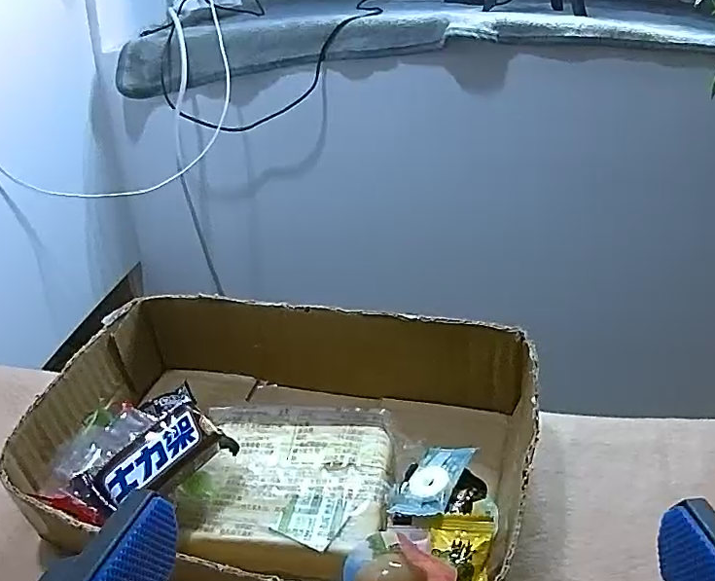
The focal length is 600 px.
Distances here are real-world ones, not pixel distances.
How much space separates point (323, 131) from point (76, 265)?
36.0 cm

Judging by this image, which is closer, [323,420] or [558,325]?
[323,420]

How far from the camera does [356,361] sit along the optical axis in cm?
36.1

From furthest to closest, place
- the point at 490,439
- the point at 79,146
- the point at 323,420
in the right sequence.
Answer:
the point at 79,146
the point at 490,439
the point at 323,420

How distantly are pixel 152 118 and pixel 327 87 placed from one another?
9.66 inches

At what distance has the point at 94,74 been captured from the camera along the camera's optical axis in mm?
718

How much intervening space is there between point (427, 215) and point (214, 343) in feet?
1.325

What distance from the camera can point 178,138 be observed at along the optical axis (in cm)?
75.0

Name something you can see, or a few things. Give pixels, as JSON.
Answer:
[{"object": "large clear-wrapped pack", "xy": [303, 486]}]

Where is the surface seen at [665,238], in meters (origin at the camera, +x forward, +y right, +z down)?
(0.661, 0.373, -0.068)

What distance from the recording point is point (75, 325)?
28.52 inches

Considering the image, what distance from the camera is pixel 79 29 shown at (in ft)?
2.193

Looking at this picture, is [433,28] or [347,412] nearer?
[347,412]

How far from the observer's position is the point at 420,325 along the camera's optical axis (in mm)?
336

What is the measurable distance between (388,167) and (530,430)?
0.495 m

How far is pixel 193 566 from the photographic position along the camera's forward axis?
0.715 ft

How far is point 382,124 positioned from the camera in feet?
2.237

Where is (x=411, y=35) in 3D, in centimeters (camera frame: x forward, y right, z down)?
(61.7, 5.4, -28.1)
